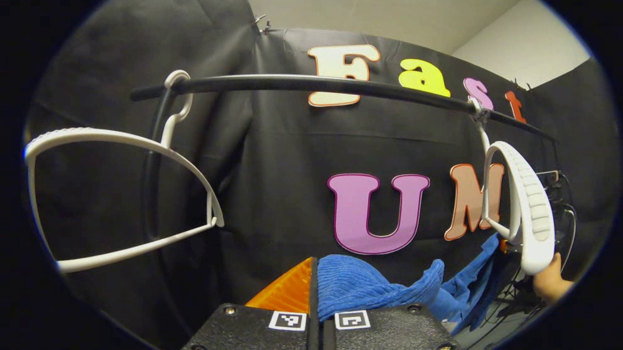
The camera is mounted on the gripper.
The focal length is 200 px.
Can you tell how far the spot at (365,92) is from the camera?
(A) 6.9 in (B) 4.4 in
(A) 6.9 in
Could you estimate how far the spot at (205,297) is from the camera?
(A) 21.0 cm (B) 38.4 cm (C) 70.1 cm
(B) 38.4 cm
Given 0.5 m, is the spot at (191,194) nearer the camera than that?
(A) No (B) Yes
(B) Yes
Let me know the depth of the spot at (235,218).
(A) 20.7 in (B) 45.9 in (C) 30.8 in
(A) 20.7 in
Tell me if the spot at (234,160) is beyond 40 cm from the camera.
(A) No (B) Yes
(B) Yes
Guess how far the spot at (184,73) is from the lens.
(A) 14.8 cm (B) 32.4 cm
(A) 14.8 cm
